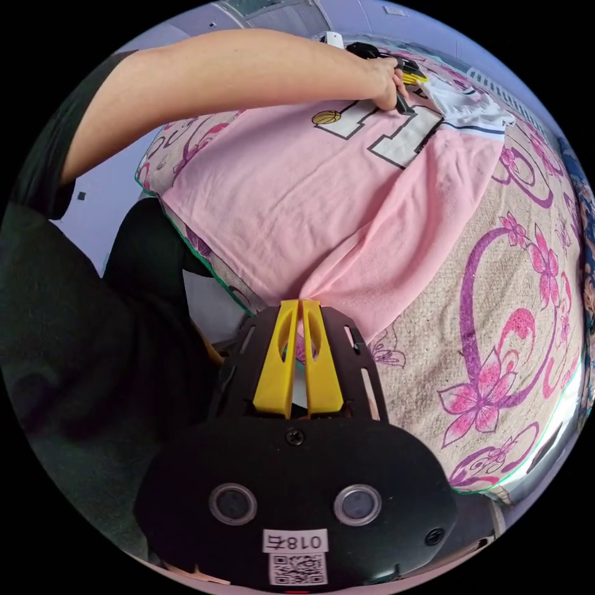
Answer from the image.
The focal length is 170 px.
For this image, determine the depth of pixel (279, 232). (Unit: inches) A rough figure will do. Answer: about 7 in
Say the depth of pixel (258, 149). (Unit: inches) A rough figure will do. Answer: about 8 in
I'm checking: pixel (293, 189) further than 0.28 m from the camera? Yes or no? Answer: no
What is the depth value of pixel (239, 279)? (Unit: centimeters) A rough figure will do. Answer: about 23 cm
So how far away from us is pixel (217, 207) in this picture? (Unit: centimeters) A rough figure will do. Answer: about 22 cm
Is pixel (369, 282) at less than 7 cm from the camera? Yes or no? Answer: no
